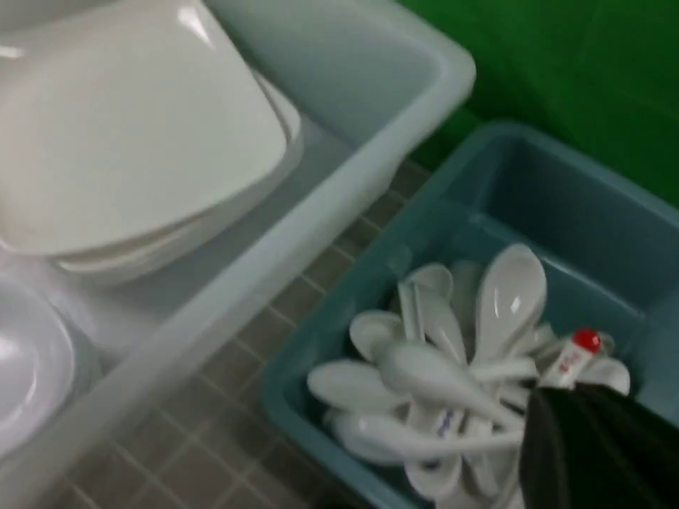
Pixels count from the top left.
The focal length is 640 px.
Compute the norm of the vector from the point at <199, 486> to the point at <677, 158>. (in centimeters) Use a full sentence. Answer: distance from the point at <199, 486> to the point at <677, 158> is roughly 39.0 cm
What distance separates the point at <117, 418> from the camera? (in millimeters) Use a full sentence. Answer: The camera is separated from the point at <117, 418> by 336 mm.
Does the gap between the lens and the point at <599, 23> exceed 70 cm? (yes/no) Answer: no
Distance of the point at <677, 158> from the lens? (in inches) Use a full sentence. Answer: The point at <677, 158> has a depth from the camera of 16.7 in.
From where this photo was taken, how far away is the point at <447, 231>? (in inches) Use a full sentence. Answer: The point at <447, 231> lies at roughly 20.3 in from the camera.
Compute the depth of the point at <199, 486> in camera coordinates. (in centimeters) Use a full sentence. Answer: The point at <199, 486> has a depth from the camera of 44.5 cm.
